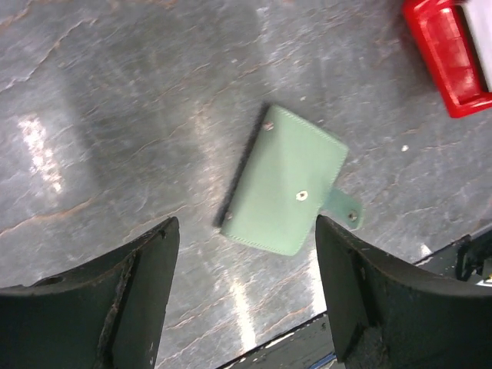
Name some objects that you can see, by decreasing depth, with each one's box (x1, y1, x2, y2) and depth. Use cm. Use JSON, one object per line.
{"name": "light green wallet", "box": [221, 105, 363, 255], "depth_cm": 23.2}
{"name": "red plastic tray", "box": [403, 0, 492, 118], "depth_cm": 22.9}

